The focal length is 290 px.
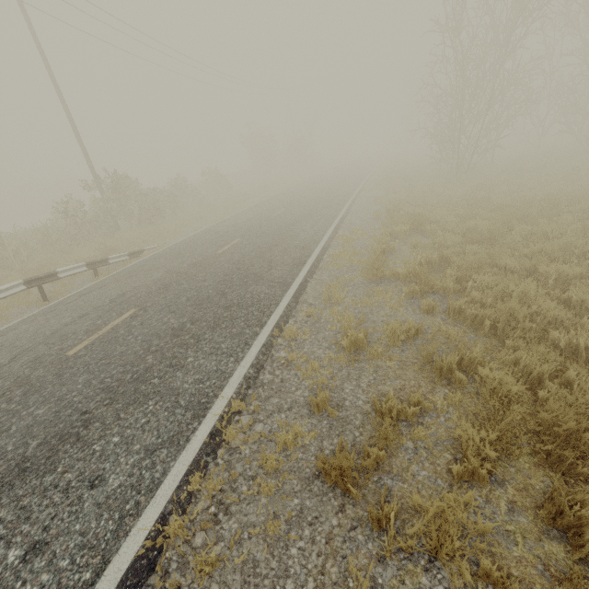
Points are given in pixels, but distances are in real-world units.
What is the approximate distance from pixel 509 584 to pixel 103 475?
390 cm

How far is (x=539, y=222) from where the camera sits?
905 centimetres

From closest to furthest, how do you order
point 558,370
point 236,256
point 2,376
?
point 558,370, point 2,376, point 236,256

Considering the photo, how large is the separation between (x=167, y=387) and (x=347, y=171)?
33.4 meters

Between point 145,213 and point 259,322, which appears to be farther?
point 145,213

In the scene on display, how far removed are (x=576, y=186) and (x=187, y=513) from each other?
1708 centimetres

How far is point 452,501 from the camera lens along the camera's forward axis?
2162mm

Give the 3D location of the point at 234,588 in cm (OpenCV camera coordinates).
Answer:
(-50, 245, 245)

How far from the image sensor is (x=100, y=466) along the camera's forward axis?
135 inches

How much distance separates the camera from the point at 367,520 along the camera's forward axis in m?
2.76

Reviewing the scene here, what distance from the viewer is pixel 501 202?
11.2 m

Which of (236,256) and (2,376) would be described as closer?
(2,376)

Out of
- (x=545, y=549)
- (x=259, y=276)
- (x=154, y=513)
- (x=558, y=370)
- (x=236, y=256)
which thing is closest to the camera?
(x=545, y=549)

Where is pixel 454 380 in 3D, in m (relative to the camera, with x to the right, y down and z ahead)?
(2.21, 1.19, 4.08)

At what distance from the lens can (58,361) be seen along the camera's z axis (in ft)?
18.1

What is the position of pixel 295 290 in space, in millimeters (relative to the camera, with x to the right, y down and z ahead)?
(34, -101, 7195)

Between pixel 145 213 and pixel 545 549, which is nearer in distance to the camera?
pixel 545 549

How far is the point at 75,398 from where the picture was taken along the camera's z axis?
4496 millimetres

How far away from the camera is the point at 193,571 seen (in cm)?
252

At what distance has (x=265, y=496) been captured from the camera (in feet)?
10.0
